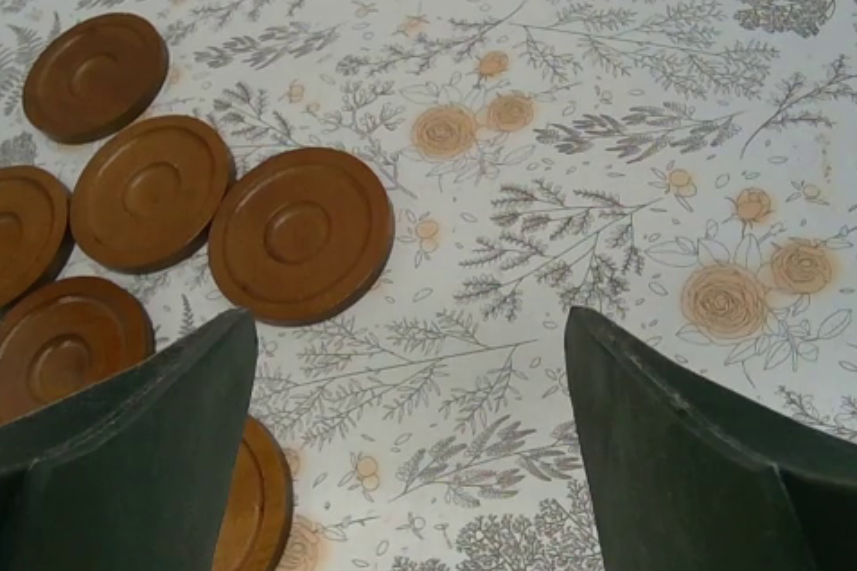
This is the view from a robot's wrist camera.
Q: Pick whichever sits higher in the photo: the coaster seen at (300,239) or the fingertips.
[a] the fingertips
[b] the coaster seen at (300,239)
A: [b] the coaster seen at (300,239)
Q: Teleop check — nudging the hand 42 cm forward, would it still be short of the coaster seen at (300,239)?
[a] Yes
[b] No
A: [b] No
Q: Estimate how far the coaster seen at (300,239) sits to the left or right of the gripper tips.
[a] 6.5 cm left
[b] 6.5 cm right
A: [a] 6.5 cm left
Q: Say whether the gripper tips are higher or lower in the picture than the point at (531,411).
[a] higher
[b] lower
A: [a] higher
